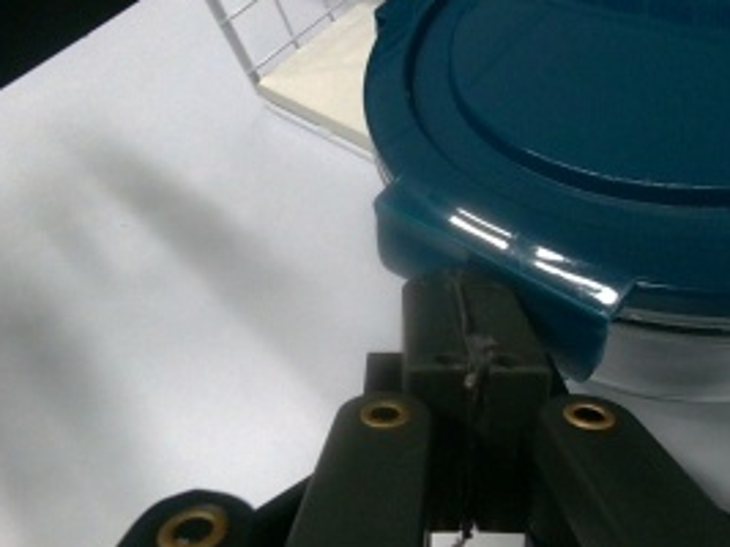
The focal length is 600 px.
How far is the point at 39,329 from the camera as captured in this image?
0.818ft

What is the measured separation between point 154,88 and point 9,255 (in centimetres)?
12.6

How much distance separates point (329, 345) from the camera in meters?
0.199

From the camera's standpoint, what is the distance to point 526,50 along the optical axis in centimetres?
12.9

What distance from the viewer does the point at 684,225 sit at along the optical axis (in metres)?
0.085

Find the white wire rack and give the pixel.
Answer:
(282, 23)

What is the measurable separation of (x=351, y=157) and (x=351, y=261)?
5.9 centimetres

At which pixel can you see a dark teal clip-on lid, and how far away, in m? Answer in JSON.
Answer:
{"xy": [701, 118], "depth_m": 0.093}

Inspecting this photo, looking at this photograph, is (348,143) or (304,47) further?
(304,47)

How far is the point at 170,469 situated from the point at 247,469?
0.027m

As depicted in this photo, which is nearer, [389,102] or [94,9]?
[389,102]

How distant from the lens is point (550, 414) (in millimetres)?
71

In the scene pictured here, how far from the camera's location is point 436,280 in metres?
0.097

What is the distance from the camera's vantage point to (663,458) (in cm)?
6.2

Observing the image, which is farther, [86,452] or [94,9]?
[94,9]

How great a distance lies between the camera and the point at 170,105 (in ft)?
1.097

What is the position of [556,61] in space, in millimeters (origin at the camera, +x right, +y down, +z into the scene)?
(40, -44, 122)

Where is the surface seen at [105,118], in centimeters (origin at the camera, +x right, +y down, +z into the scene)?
(-14.7, -8.7, 34.6)

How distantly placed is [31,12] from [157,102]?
0.286 metres
